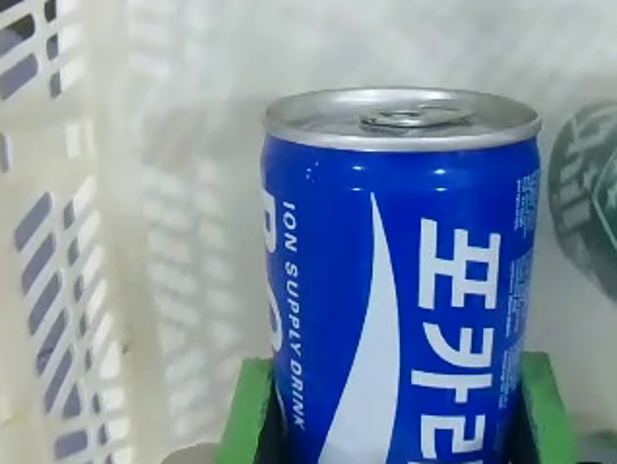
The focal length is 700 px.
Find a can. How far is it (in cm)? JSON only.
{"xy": [400, 189], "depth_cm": 10.5}
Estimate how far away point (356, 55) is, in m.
0.22
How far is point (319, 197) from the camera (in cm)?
10.9
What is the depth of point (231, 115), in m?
0.23
